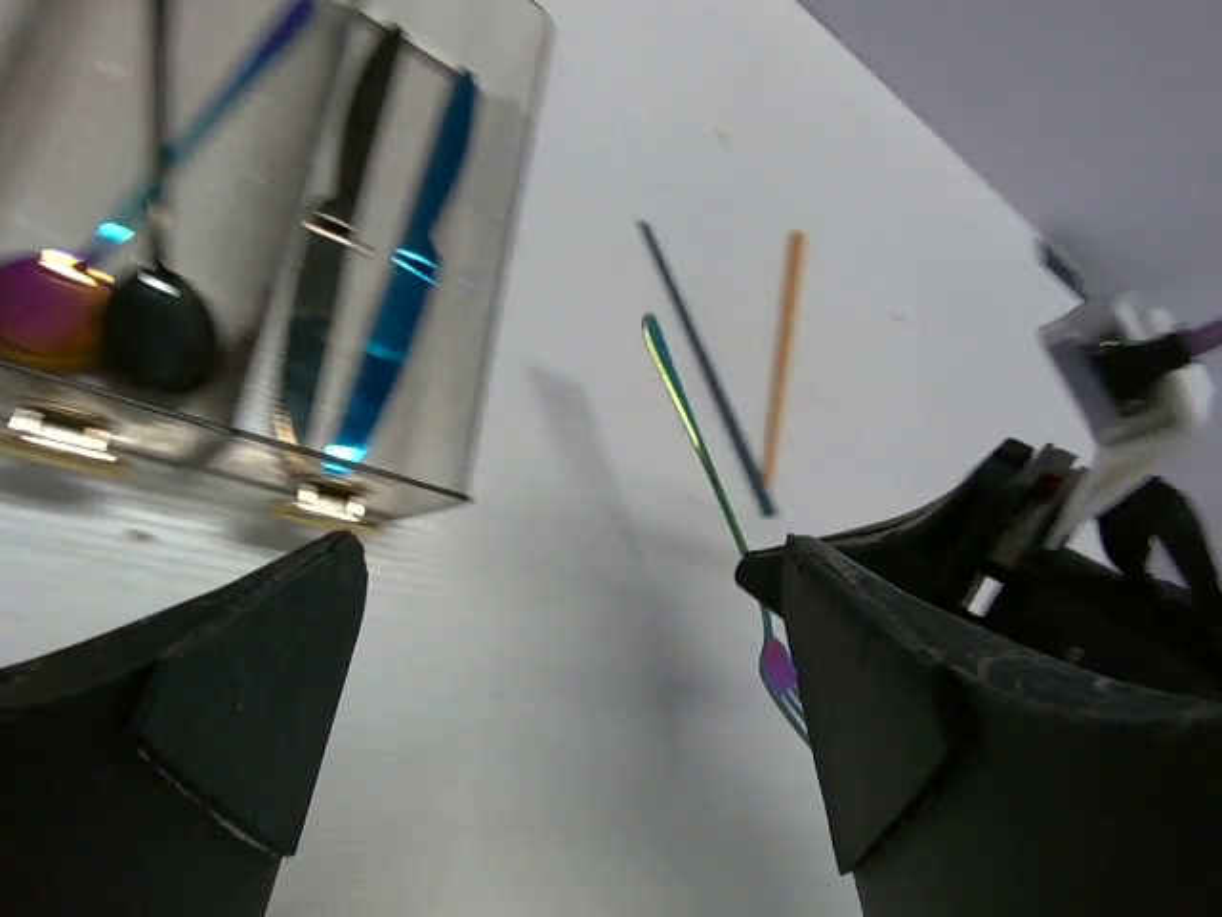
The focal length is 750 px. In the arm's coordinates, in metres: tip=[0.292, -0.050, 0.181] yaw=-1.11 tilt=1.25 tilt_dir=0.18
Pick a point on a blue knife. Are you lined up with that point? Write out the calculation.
Blue knife: at (417, 262)
Where the gripper would land if lowered straight down: (290, 602)
Offset right in the image ≈ 0.035 m
Offset up in the image ≈ 0.150 m
Image right, in the arm's axes = (cos(yaw), sin(yaw)) = (cos(-1.11), sin(-1.11)) = (0.445, -0.896)
Image up, in the arm's axes = (-sin(yaw), cos(yaw)) = (0.896, 0.445)
Move = offset right × image right + offset up × image up = 0.035 × (0.445, -0.896) + 0.150 × (0.896, 0.445) = (0.150, 0.035) m
New position = tip + move = (0.292, -0.050) + (0.150, 0.035) = (0.442, -0.015) m
Distance to move = √(0.150² + 0.035²) = 0.154 m
Lined up (within 0.02 m)? 0.154 ≥ 0.02, so no
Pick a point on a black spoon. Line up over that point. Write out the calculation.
Black spoon: at (159, 333)
Where the gripper would land if lowered straight down: (290, 602)
Offset right in the image ≈ -0.059 m
Offset up in the image ≈ 0.084 m
Image right, in the arm's axes = (cos(yaw), sin(yaw)) = (cos(-1.11), sin(-1.11)) = (0.445, -0.896)
Image up, in the arm's axes = (-sin(yaw), cos(yaw)) = (0.896, 0.445)
Move = offset right × image right + offset up × image up = -0.059 × (0.445, -0.896) + 0.084 × (0.896, 0.445) = (0.049, 0.090) m
New position = tip + move = (0.292, -0.050) + (0.049, 0.090) = (0.341, 0.040) m
Distance to move = √(0.049² + 0.090²) = 0.102 m
Already lined up (within 0.02 m)? 0.102 ≥ 0.02, so no
